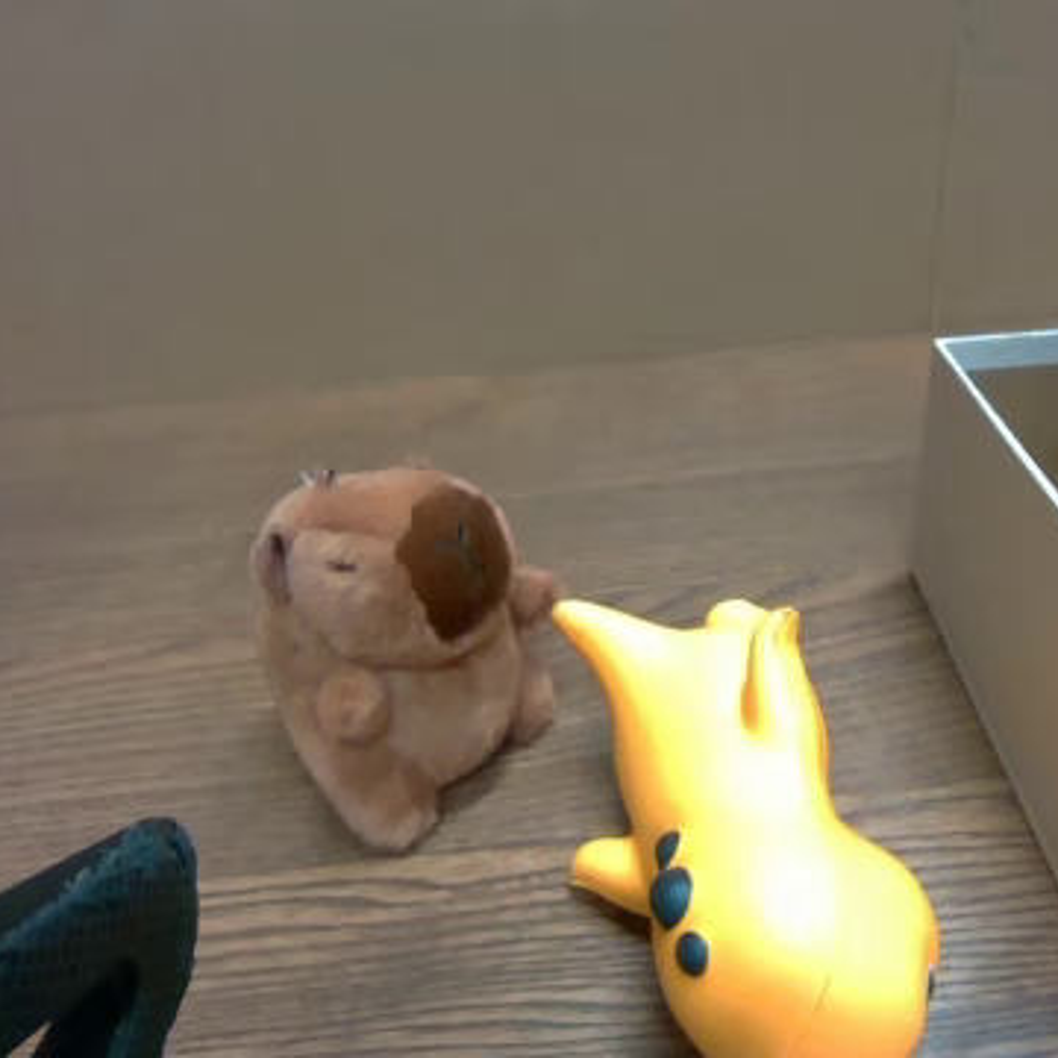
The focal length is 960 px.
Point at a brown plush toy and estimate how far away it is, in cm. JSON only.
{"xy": [407, 603], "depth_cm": 25.8}
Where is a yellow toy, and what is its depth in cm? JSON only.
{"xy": [783, 906], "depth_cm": 20.1}
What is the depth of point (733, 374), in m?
0.581
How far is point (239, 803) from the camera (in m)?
0.317
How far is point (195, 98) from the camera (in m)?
0.498
